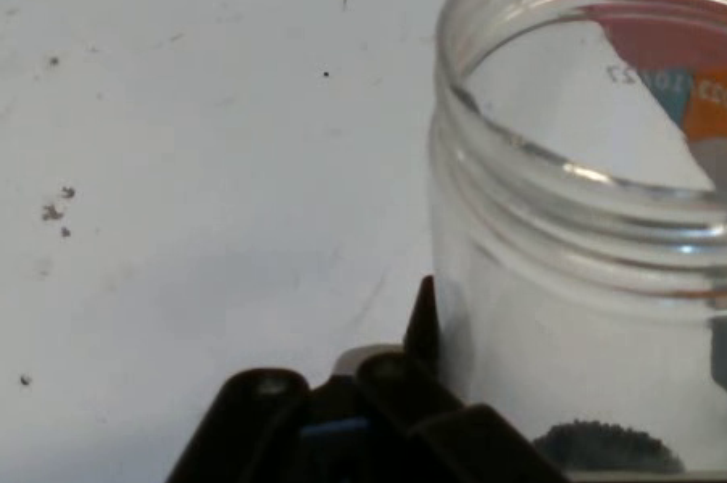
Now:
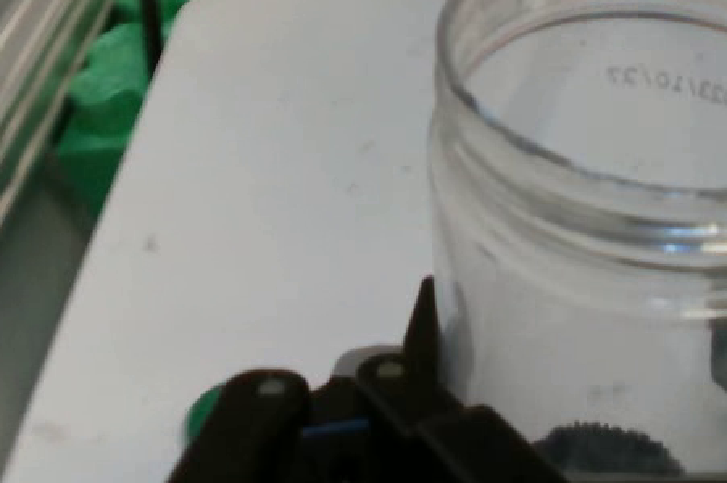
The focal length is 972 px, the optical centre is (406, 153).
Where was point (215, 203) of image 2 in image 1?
out of view
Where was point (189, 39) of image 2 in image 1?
out of view
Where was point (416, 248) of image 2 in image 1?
out of view
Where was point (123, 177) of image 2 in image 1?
out of view
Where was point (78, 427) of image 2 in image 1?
out of view
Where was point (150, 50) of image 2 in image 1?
out of view
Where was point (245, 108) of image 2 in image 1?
out of view
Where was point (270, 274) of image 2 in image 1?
out of view
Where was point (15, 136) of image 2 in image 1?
out of view
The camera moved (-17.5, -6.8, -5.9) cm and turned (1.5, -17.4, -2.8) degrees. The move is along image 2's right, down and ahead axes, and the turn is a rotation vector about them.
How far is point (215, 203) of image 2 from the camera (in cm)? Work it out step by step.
Same point in image 1: out of view, so can't triangulate
Depth ≈ 59.7 cm
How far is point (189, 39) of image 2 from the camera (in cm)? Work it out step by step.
Same point in image 1: out of view, so can't triangulate
Depth ≈ 75.0 cm
